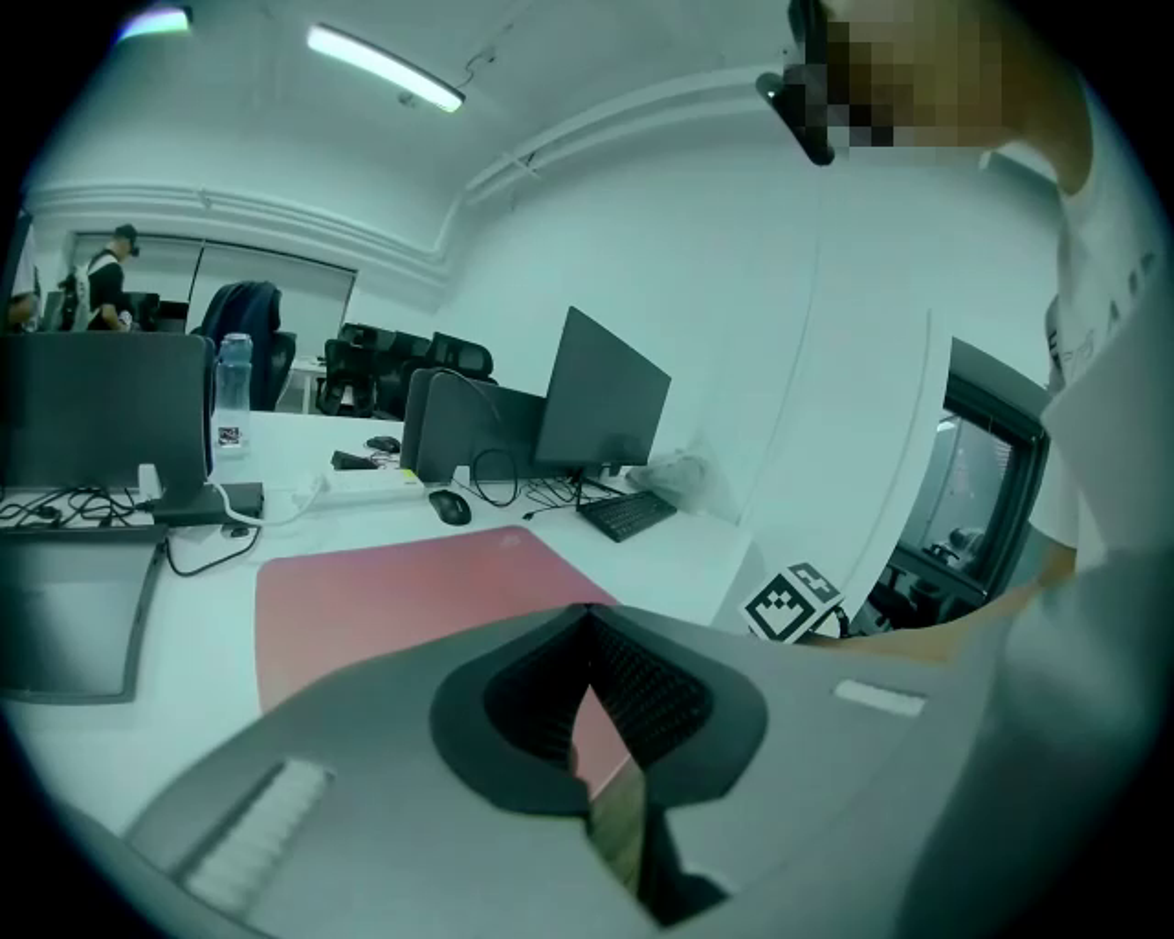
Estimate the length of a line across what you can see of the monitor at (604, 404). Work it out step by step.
True size ≈ 35.6 cm
Edge pixels: (588, 466), (621, 340)
Size in the image = √((621 - 588)² + (466 - 340)²) = 130 px
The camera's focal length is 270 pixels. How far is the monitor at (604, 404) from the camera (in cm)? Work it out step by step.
Depth = focal length · true size / size in the image = 270 · 35.6 / 130 = 73.9 cm
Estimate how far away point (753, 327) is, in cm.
101.1
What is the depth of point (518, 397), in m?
0.639
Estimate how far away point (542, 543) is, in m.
0.511
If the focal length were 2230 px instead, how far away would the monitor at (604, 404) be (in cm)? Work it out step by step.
Depth = focal length · true size / size in the image = 2230 · 35.6 / 130 = 610.7 cm
